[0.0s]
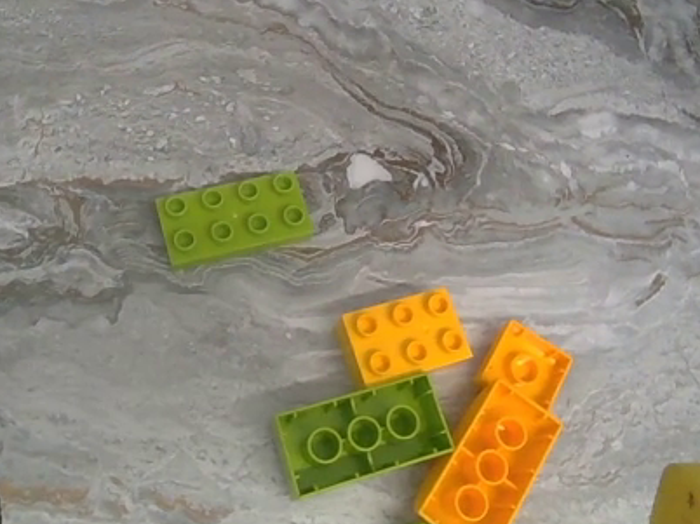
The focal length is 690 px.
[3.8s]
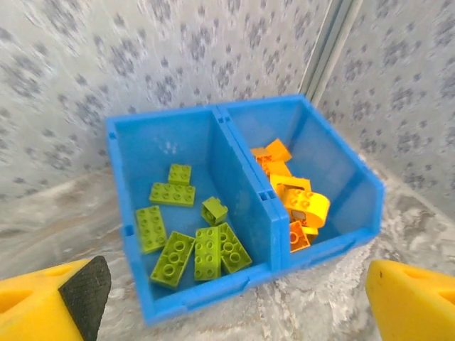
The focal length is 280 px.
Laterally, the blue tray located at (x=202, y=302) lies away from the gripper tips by 34 mm left.
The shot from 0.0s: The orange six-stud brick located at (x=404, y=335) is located 190 mm from the end effector's fingertips.
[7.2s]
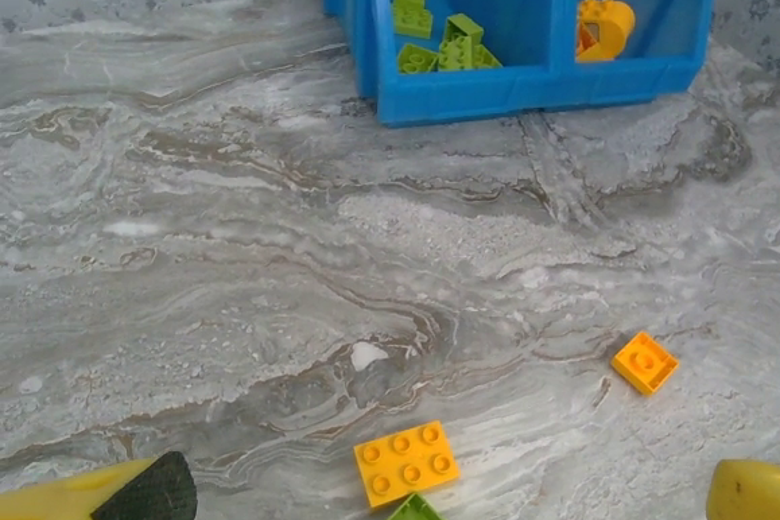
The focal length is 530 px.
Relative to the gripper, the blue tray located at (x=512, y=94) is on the right.
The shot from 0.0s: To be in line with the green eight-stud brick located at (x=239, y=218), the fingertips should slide 33 mm left.
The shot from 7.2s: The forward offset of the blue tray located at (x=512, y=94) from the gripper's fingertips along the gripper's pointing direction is 391 mm.
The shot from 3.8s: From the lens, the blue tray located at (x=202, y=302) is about 304 mm away.
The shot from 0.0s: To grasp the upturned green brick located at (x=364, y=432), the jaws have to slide right.
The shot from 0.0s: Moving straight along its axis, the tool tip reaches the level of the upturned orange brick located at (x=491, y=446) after 140 mm.
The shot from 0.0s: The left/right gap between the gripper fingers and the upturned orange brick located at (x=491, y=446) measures 70 mm right.
